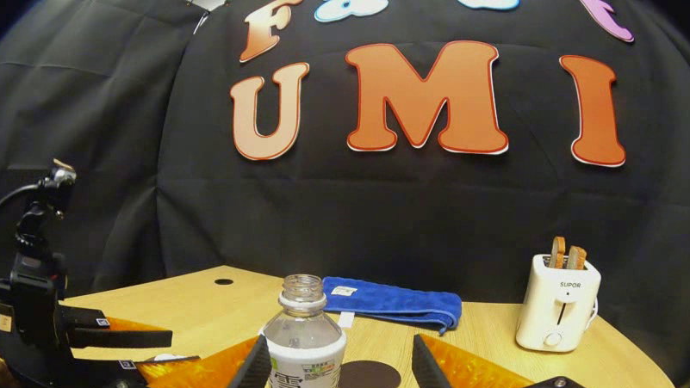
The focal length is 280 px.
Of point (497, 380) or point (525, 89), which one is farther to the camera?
point (525, 89)

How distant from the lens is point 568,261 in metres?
0.352

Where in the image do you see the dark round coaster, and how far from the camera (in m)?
(369, 378), 0.283 m

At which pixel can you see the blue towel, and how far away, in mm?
(393, 303), 476 mm

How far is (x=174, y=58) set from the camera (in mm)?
891

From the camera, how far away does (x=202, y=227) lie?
78.9 cm

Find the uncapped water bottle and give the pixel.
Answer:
[304,378]

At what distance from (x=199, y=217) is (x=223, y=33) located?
32.14 inches

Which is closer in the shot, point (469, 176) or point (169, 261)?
point (469, 176)

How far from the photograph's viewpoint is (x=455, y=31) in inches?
20.75

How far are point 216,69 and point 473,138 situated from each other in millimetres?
868

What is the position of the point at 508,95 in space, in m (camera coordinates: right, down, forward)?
(0.339, -0.244, 0.474)

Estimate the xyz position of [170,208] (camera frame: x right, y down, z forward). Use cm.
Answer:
(-60.5, 4.3, 82.5)

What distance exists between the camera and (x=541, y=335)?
0.928 feet

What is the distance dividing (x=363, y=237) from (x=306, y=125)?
34.0cm

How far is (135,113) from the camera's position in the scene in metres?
0.767

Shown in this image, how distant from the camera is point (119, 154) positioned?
0.727m

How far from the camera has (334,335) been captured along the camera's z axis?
14.7 centimetres

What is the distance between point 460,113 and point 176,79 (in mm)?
1076

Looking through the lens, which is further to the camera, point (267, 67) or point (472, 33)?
point (267, 67)
